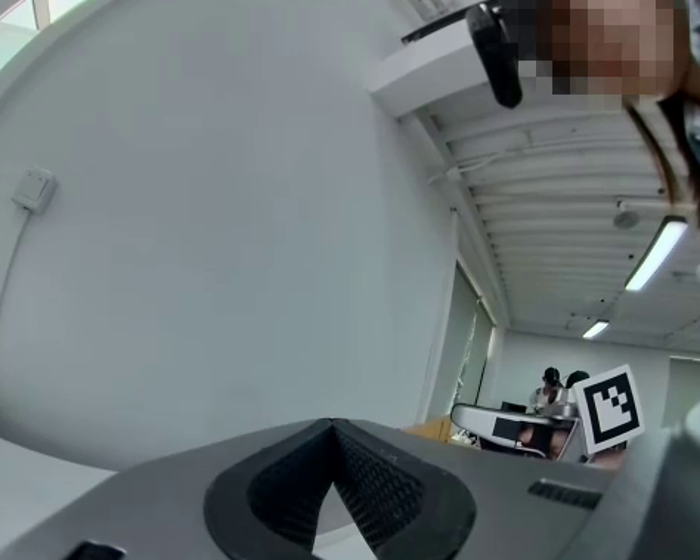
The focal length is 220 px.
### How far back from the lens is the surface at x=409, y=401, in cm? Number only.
125.0

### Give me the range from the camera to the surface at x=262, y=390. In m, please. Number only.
0.576

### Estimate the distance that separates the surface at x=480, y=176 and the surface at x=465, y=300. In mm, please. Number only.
1572

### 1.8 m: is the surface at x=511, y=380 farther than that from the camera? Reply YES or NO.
YES

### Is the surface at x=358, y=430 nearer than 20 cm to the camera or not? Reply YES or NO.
YES

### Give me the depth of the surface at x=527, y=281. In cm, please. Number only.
270.4

